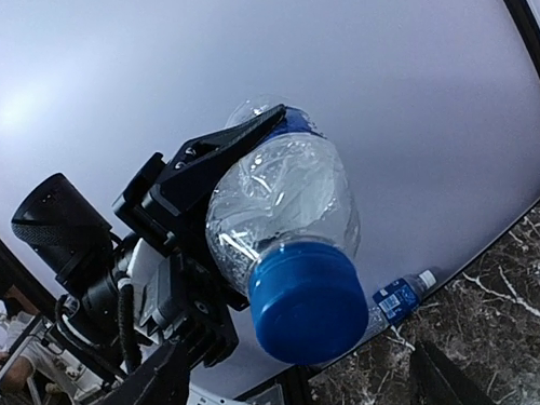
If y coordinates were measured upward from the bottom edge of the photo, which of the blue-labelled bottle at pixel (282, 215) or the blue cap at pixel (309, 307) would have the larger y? the blue-labelled bottle
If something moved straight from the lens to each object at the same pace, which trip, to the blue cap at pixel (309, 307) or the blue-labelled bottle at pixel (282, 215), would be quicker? the blue cap
